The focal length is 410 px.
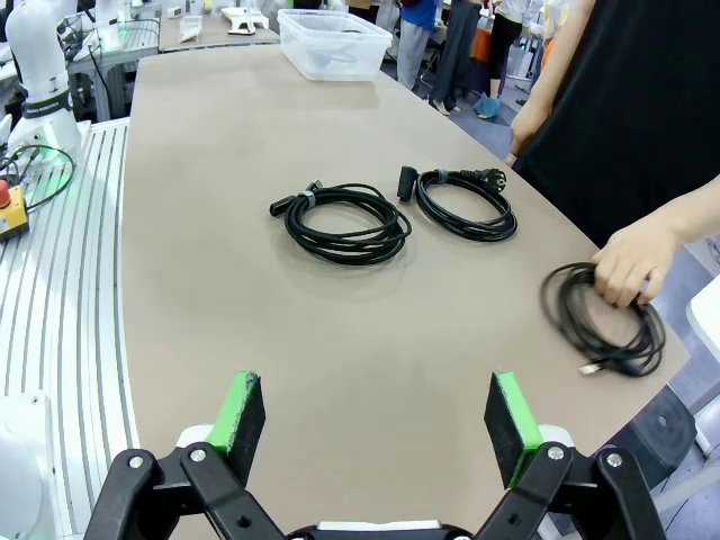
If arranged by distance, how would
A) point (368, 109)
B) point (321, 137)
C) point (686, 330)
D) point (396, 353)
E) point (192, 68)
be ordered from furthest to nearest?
point (686, 330), point (192, 68), point (368, 109), point (321, 137), point (396, 353)

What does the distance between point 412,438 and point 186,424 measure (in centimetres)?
17.1

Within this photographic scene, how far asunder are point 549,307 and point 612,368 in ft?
0.33

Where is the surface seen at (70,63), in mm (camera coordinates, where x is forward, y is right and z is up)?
(1317, -1331, 990)

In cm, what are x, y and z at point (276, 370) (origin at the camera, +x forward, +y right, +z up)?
(31.8, -6.9, -7.3)

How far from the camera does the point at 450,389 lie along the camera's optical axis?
0.33m

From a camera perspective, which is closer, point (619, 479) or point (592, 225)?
point (619, 479)

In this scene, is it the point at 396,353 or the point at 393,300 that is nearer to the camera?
the point at 396,353

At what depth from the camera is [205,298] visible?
0.36 meters

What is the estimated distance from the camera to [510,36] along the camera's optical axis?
296.5cm

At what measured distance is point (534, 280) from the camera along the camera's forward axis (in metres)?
0.45

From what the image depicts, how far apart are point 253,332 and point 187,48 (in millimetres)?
1759

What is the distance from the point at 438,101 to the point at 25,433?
3.50 m

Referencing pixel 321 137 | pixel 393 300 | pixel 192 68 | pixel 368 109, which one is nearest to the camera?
pixel 393 300

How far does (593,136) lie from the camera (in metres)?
0.59

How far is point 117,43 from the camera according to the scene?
1.47 meters

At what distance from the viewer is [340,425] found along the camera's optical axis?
293 millimetres

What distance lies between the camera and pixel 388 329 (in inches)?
14.42

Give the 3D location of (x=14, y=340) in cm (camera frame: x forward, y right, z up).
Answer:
(42.1, -49.5, -8.5)

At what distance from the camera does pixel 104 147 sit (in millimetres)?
797

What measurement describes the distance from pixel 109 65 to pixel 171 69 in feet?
3.68

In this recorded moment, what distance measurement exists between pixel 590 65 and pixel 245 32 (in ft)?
5.70

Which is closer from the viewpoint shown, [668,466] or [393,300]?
[393,300]
